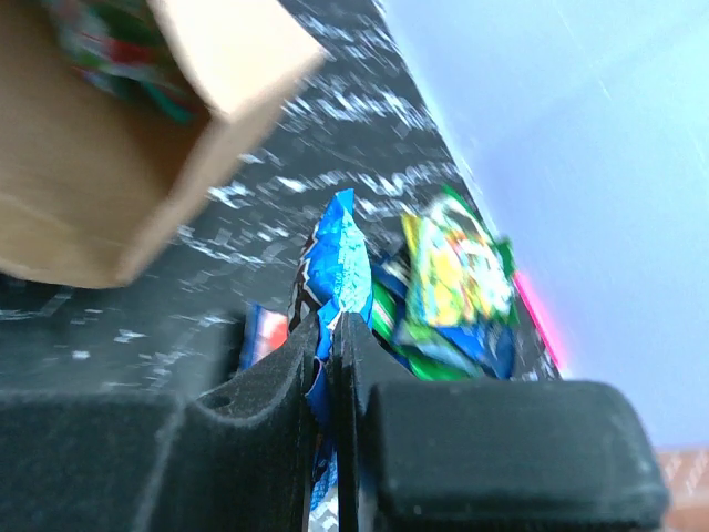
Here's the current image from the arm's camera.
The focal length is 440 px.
the spot at pixel <120, 357> depth (inches): 12.7
distant one of the paper bag at <100, 177>, the blue packet at <336, 261>: paper bag
3D dist the spot at pixel <40, 142> to the paper bag at <100, 177> (inches): 1.8
distance between the blue packet at <336, 261> and the spot at pixel <73, 270> (inches): 7.5
more distant of the spot at pixel <73, 270> / the spot at pixel <273, 207>: spot at pixel <273, 207>
camera depth of the spot at pixel <40, 142> (inches): 12.7
Distance (the spot at pixel <48, 321>, the spot at pixel <120, 357>) (inches): 2.1
